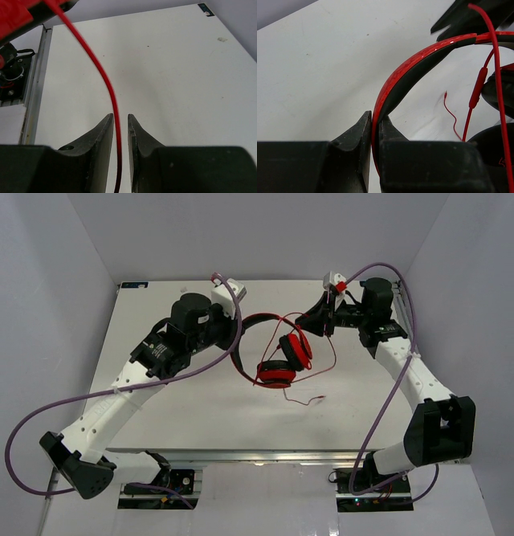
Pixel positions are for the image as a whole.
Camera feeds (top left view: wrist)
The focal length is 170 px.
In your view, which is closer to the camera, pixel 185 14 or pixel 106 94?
pixel 106 94

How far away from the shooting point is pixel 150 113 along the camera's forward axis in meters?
0.457

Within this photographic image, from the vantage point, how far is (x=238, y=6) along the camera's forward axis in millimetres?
588

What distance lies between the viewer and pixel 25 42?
0.674 meters

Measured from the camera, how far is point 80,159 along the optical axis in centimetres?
4.4

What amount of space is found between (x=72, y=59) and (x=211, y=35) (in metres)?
0.527

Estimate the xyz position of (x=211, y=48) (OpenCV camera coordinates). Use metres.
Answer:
(0.296, -0.169, 0.590)

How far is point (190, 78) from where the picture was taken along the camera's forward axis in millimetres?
518

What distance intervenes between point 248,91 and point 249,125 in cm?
11.2

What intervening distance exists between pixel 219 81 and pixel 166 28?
1.009ft

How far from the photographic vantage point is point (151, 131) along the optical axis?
42.6cm

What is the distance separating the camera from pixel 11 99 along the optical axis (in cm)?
51.3

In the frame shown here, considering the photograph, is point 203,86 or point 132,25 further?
point 132,25

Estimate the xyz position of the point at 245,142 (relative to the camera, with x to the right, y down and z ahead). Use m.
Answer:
(0.283, 0.112, 0.395)

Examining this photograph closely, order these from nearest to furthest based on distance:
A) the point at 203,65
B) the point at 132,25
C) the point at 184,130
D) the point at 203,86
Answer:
the point at 184,130, the point at 203,86, the point at 203,65, the point at 132,25

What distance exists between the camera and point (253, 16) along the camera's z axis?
535 mm

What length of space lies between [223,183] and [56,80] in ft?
1.907
